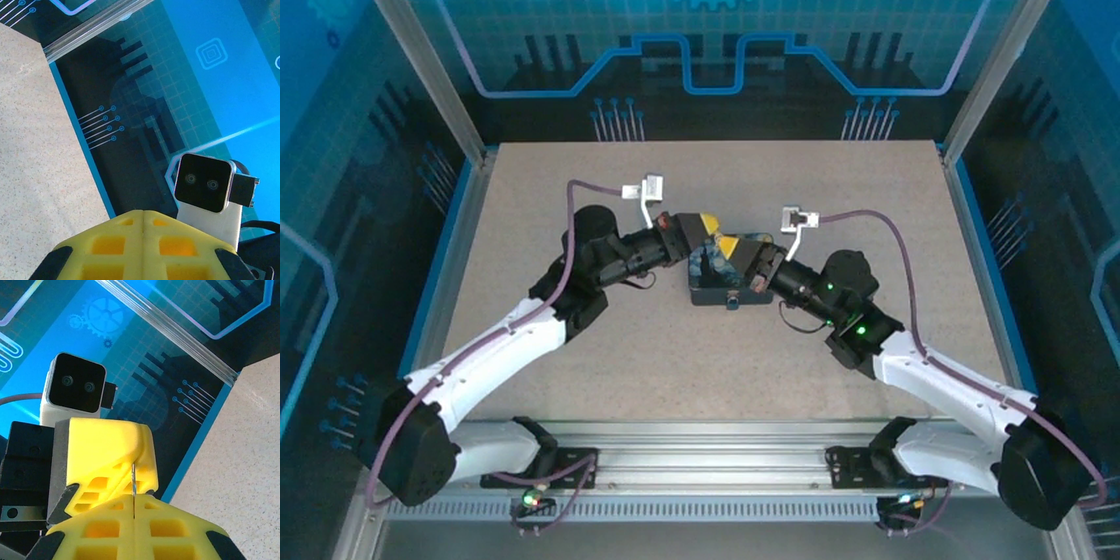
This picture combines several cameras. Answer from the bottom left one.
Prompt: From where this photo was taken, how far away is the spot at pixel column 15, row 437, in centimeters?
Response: 14.4 cm.

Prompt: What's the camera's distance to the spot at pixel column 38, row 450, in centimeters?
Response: 15.0 cm.

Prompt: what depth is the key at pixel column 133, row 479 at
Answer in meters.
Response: Roughly 0.099 m.

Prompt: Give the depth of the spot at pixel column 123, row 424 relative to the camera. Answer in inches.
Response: I'd estimate 4.1 in.

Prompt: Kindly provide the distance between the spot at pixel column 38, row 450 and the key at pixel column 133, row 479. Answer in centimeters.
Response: About 8.3 cm, straight-line.

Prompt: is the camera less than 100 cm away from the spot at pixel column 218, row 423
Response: Yes.

